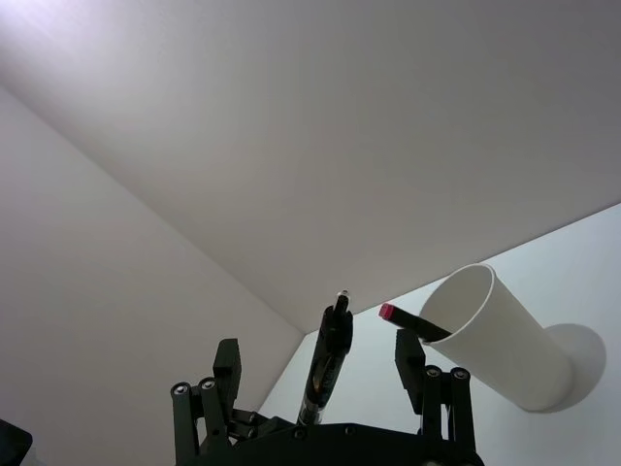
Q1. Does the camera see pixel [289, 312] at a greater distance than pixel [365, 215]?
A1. Yes.

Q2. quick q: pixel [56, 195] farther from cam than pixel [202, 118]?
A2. Yes.

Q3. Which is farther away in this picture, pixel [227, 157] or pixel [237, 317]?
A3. Pixel [237, 317].

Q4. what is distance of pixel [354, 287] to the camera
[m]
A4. 0.789 m.

